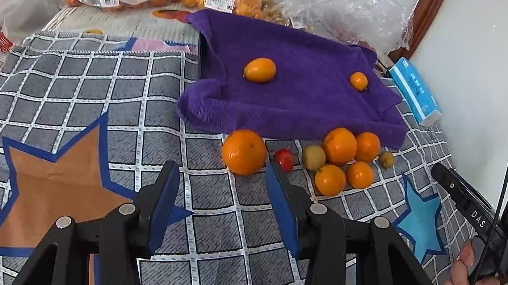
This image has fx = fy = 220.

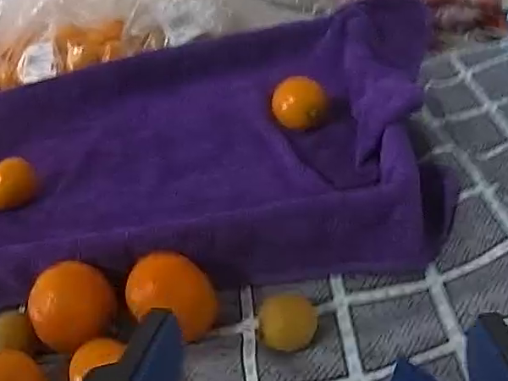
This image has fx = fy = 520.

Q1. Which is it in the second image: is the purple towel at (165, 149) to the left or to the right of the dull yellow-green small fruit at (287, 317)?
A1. left

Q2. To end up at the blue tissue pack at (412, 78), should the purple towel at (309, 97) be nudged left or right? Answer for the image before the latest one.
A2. right

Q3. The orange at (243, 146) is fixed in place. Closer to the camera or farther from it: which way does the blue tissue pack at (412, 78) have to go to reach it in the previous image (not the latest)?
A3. closer

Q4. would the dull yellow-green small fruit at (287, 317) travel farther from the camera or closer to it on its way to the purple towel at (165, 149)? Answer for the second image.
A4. farther

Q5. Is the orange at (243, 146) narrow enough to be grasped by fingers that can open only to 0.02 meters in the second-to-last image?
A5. no

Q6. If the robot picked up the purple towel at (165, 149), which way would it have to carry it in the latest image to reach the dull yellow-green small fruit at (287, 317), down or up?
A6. down

